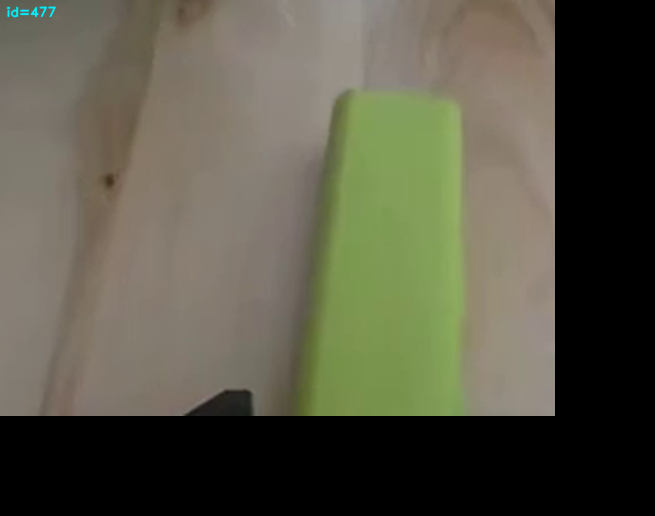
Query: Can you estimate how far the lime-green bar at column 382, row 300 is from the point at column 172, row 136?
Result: ~0.062 metres
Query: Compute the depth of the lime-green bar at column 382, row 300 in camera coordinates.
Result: ~0.110 metres
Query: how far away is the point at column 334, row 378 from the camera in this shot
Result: ~0.103 metres
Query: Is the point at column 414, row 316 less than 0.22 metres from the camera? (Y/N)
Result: Y
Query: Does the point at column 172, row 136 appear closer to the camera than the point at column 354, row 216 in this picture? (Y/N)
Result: N
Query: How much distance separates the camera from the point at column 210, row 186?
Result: ~0.143 metres
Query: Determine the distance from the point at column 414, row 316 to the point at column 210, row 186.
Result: ~0.052 metres
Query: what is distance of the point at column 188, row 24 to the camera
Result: ~0.175 metres
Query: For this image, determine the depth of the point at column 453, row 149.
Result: ~0.130 metres
